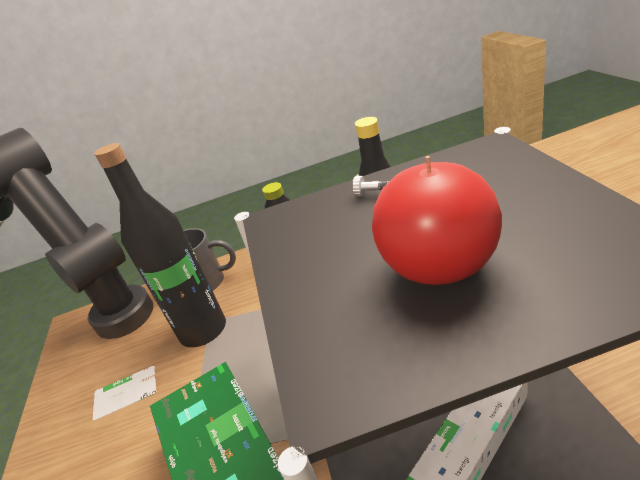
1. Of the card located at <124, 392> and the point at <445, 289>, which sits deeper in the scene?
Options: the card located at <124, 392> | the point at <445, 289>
the card located at <124, 392>
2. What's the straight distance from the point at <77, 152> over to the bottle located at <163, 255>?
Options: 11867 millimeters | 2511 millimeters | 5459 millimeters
2511 millimeters
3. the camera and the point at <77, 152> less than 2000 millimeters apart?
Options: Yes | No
No
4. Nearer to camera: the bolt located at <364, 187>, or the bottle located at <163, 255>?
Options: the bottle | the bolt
the bolt
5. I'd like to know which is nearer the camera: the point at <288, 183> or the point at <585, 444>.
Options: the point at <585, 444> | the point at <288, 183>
the point at <585, 444>
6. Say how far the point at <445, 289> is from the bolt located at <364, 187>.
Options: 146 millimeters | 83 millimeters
146 millimeters
